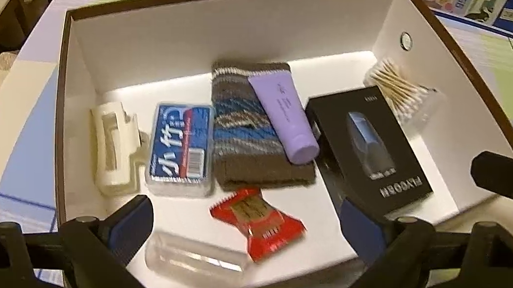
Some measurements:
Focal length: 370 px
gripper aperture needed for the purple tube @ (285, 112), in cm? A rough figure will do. 3 cm.
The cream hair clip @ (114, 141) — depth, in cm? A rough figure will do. 32 cm.
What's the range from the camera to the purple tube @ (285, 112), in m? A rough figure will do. 0.34 m.
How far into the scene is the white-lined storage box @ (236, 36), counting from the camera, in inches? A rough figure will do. 14 in.
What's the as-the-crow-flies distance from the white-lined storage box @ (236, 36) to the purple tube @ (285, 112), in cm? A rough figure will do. 9 cm.
